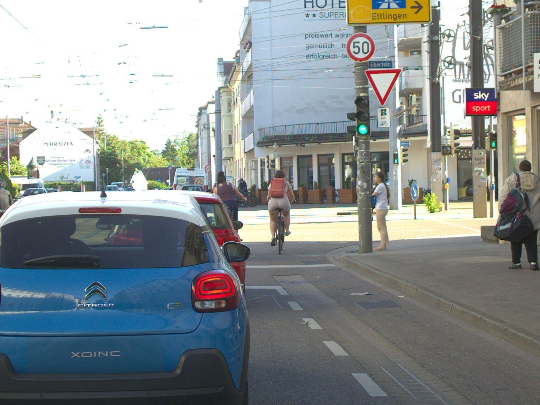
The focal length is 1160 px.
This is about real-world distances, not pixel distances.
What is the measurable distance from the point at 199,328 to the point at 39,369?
86 cm

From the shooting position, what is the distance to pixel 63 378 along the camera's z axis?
19.8 feet

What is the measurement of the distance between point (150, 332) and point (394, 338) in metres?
5.91

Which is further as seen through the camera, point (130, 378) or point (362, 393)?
point (362, 393)

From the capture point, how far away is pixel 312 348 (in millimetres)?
10940

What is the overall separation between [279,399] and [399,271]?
988cm

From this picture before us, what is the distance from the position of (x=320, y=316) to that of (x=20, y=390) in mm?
8000

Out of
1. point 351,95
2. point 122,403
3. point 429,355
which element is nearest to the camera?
point 122,403

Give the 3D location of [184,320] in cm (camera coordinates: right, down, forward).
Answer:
(-46, 62, 613)

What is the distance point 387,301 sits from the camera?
15.1 metres

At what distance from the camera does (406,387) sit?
9.02 m

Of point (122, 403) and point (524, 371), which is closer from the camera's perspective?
point (122, 403)

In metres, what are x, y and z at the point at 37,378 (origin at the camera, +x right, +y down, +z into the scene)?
(-1.21, 0.91, 6.01)

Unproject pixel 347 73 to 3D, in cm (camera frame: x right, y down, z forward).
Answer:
(496, -824, 7419)

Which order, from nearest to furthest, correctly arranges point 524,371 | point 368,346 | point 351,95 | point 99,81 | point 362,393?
1. point 362,393
2. point 524,371
3. point 368,346
4. point 99,81
5. point 351,95

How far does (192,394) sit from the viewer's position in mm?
6053

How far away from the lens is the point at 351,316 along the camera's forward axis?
13.8m

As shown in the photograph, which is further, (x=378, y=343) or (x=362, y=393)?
(x=378, y=343)

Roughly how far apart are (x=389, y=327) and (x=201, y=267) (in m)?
6.45

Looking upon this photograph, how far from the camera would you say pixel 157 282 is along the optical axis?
6191 millimetres

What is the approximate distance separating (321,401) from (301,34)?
218ft

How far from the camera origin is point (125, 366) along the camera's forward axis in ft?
19.8

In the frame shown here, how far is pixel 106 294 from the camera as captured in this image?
605cm
